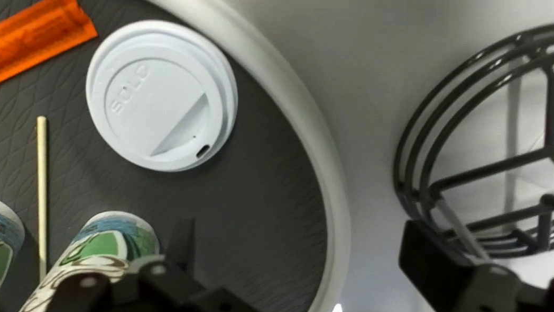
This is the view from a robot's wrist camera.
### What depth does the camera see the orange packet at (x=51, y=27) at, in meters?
About 0.220 m.

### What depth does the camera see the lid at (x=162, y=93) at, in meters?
About 0.220 m.

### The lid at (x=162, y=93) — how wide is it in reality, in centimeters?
9.0 cm, roughly.

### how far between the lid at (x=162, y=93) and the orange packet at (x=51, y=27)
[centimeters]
About 7.3 cm.

